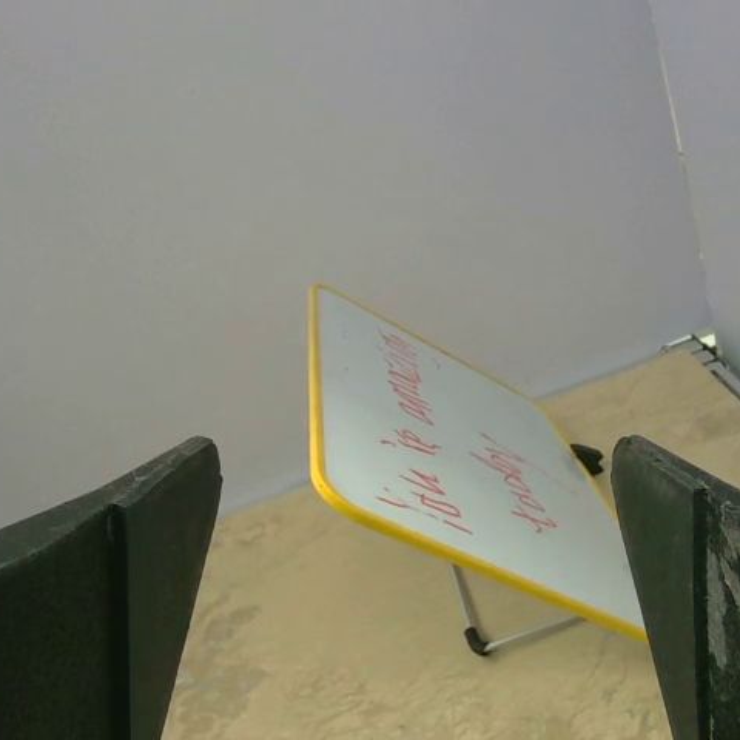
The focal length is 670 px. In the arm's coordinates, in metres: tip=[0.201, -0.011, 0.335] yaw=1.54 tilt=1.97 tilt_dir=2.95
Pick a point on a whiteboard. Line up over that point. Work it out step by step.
Whiteboard: at (444, 463)
Spot straight below the gripper: below the image
Gap right in the image ≈ -0.039 m
Gap up in the image ≈ 0.227 m
Image right, in the arm's axes = (cos(yaw), sin(yaw)) = (cos(1.54), sin(1.54)) = (0.031, 1.000)
Image up, in the arm's axes = (-sin(yaw), cos(yaw)) = (-1.000, 0.031)
Move = gap right × image right + gap up × image up = -0.039 × (0.031, 1.000) + 0.227 × (-1.000, 0.031) = (-0.228, -0.032) m
Goal = tip + move = (0.201, -0.011) + (-0.228, -0.032) = (-0.027, -0.043) m
Length of the move = √((-0.228)² + (-0.032)²) = 0.230 m
Lined up before the move (within 0.02 m)? 0.230 ≥ 0.02, so no
